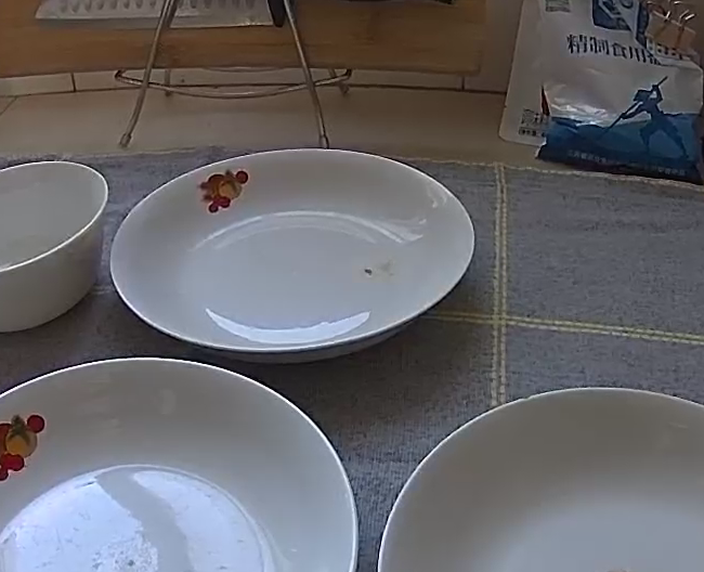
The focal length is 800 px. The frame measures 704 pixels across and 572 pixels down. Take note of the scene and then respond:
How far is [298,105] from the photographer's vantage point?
0.583 m

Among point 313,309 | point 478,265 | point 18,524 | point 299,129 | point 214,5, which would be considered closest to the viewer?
point 18,524

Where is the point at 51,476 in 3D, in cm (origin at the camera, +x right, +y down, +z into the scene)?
(-12.0, 7.1, 29.7)

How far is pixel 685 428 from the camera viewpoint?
289mm

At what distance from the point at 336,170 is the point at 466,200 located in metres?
0.081

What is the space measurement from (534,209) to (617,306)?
0.313ft

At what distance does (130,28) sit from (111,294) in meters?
0.219

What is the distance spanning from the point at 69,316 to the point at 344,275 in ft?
0.459

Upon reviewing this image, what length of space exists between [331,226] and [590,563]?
0.239m

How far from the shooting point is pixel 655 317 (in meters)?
0.387

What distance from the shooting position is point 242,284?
40.2 centimetres

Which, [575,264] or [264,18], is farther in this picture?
[264,18]

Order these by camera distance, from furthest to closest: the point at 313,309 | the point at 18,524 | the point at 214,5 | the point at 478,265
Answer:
the point at 214,5 → the point at 478,265 → the point at 313,309 → the point at 18,524

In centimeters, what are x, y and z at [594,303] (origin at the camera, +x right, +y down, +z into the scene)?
(12.2, 0.7, 39.6)

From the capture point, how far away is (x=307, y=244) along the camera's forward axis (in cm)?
42.6

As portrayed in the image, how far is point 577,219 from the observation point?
1.513 feet

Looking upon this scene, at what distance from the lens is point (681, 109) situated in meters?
0.496

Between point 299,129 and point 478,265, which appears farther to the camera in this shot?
point 299,129

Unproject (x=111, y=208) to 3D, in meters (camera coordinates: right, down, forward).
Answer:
(-0.145, -0.049, 0.470)

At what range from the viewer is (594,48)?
1.660 ft

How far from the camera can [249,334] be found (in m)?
0.370

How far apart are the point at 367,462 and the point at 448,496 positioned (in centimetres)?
5.2
